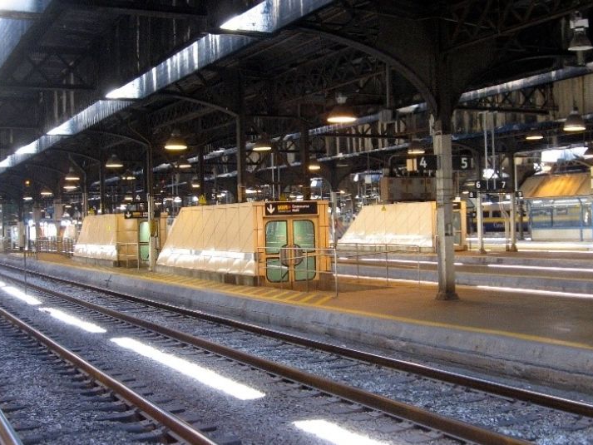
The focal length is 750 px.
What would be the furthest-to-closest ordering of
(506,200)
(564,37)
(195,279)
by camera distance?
(506,200)
(195,279)
(564,37)

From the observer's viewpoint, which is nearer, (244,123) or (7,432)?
(7,432)

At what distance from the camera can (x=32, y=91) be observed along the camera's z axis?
2714 cm

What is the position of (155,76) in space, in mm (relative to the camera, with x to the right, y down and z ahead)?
(-3993, -4114, 21227)

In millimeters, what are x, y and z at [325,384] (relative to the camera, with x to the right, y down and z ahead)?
(385, 2141, 9836)

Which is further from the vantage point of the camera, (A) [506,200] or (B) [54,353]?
(A) [506,200]

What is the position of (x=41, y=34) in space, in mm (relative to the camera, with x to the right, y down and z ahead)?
(-4897, -3608, 14488)

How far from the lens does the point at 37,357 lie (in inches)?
528

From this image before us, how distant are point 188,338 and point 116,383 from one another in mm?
4457

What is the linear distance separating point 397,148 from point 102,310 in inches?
788

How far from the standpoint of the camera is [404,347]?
13.0m

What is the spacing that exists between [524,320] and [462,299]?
348cm

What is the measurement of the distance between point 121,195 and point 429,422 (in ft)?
214

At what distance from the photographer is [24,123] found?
28380 millimetres

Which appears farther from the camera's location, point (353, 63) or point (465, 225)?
point (465, 225)

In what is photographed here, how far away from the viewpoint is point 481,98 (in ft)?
80.8

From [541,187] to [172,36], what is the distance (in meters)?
32.9

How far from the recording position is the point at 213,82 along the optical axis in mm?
23446

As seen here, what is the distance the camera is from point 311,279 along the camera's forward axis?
22544 millimetres

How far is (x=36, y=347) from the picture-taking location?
14626 mm

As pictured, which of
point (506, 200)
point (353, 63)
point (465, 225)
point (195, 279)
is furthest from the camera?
point (506, 200)

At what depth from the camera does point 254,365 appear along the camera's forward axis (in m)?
11.7

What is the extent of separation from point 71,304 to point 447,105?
13.6 m
